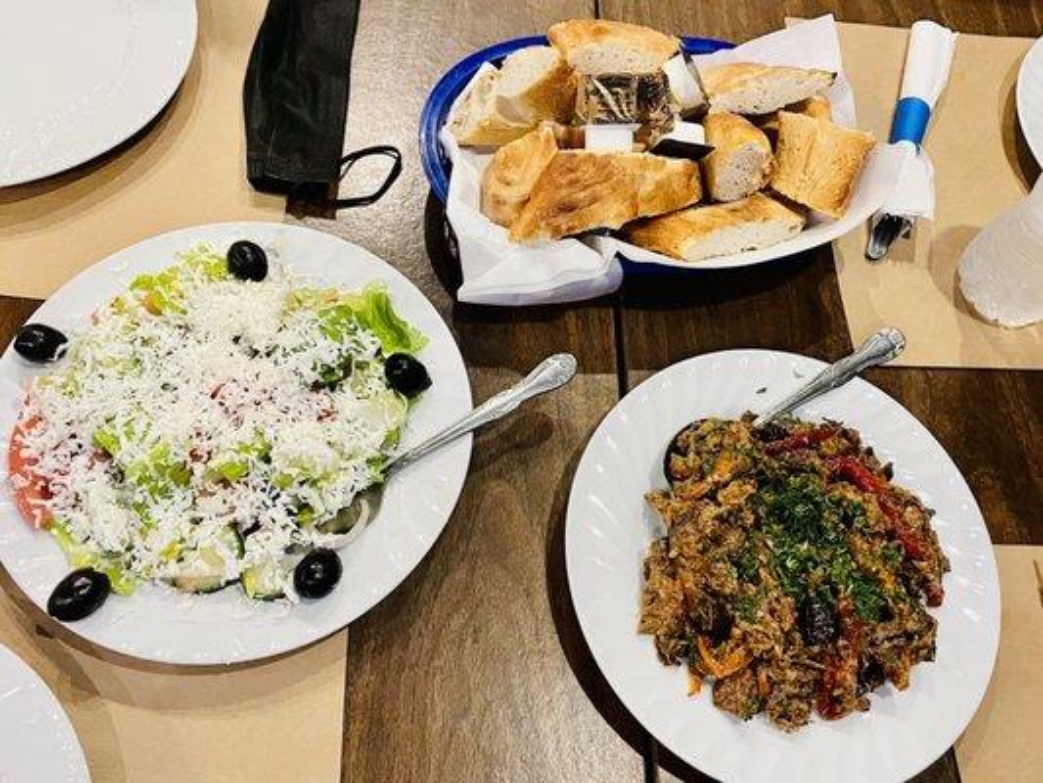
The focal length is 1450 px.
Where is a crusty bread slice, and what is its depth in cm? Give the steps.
Location: (603, 192)
Opposite edges: (511, 224), (697, 173)
Apparent span = sqrt((697 - 511)^2 + (224 - 173)^2) = 193 px
Real span ≈ 11.3 cm
Distance from the camera = focal length * real span / apparent span = 1450 * 11.3 / 193 = 84.9 cm
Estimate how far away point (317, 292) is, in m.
0.842
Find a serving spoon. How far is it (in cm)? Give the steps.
Location: (458, 429)
Opposite edges: (337, 521), (572, 355)
Apparent span = sqrt((572 - 337)^2 + (521 - 355)^2) = 288 px
Real span ≈ 16.1 cm
Distance from the camera = focal length * real span / apparent span = 1450 * 16.1 / 288 = 81.1 cm
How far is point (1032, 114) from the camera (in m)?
0.995
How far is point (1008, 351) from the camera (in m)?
0.942
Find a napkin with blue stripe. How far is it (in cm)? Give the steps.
Location: (912, 134)
Opposite edges: (881, 257), (934, 22)
Apparent span = sqrt((934 - 881)^2 + (257 - 22)^2) = 241 px
Real span ≈ 16.1 cm
Distance from the camera = focal length * real span / apparent span = 1450 * 16.1 / 241 = 96.9 cm
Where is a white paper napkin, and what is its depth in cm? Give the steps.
Location: (597, 255)
Opposite edges: (464, 271), (852, 122)
Apparent span = sqrt((852 - 464)^2 + (271 - 122)^2) = 416 px
Real span ≈ 24.7 cm
Distance from the camera = focal length * real span / apparent span = 1450 * 24.7 / 416 = 86.1 cm
